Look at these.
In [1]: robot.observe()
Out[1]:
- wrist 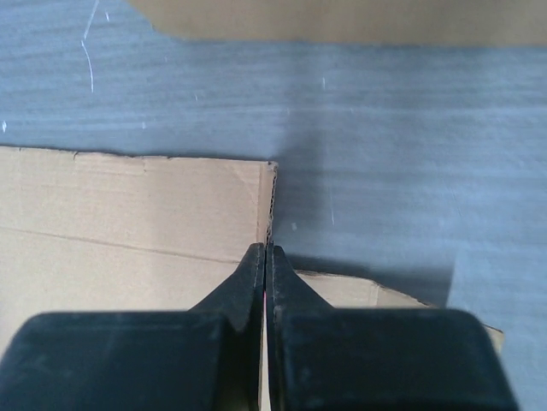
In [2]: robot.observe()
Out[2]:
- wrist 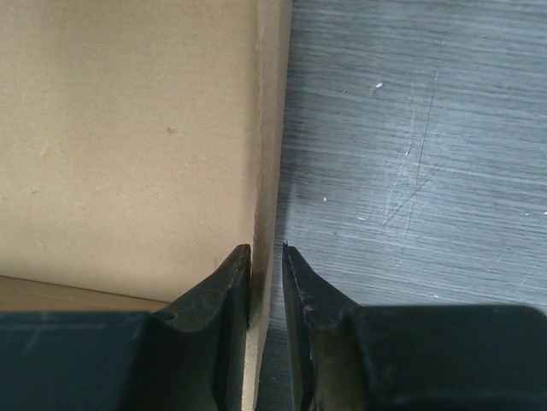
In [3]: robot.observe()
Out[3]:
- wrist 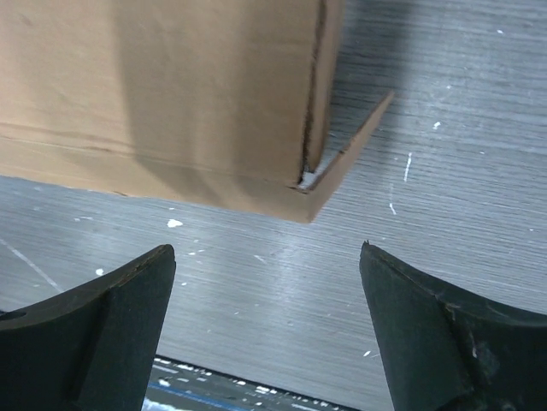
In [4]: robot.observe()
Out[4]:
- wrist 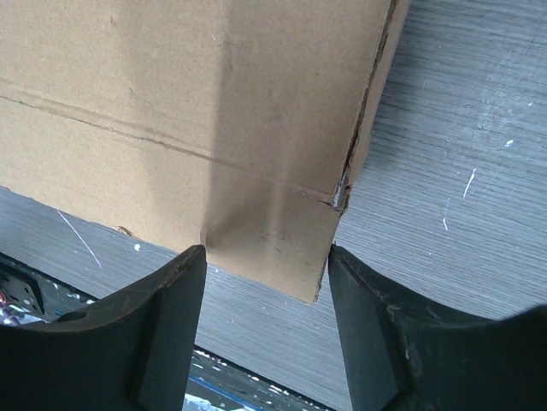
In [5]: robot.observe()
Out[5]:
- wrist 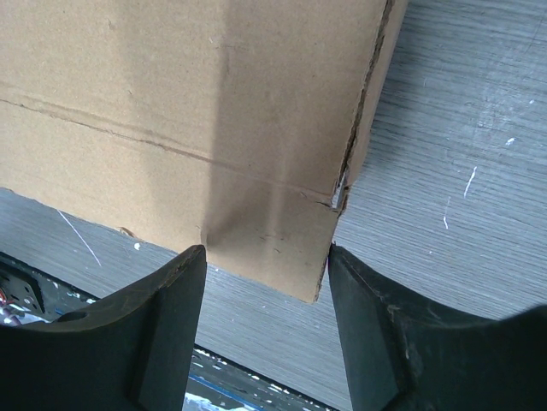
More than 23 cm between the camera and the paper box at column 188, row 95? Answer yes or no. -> no
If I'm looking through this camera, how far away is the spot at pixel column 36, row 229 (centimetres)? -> 34.6 cm
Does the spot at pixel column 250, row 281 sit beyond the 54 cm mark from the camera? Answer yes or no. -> no
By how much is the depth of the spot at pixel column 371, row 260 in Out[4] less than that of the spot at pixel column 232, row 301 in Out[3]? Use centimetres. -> 5.7 cm
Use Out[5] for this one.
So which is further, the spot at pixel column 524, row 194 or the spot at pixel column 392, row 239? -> the spot at pixel column 392, row 239
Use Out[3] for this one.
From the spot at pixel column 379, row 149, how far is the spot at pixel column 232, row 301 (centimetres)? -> 16.8 cm
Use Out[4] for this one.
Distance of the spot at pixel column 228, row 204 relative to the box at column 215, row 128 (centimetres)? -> 3.1 cm
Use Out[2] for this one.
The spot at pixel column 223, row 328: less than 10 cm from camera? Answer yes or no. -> yes
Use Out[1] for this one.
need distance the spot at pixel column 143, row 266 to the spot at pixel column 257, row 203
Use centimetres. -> 9.0 cm
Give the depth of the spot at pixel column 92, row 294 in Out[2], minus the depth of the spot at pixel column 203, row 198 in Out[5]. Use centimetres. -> 8.0 cm
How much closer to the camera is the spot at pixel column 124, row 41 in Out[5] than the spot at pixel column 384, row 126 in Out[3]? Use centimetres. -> 4.0 cm
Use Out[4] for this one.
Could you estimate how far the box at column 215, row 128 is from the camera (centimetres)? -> 12.5 cm
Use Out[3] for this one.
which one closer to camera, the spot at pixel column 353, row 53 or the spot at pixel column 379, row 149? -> the spot at pixel column 353, row 53
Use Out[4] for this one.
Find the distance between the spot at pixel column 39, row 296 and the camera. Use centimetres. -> 42.7 cm
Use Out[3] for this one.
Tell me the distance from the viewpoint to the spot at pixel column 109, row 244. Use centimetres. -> 26.2 cm
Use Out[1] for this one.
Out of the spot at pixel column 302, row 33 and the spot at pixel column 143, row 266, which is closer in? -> the spot at pixel column 302, row 33
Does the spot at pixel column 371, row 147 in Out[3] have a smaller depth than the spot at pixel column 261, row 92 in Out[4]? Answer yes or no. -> no
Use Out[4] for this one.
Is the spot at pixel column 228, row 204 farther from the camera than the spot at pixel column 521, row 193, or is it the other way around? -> the spot at pixel column 521, row 193
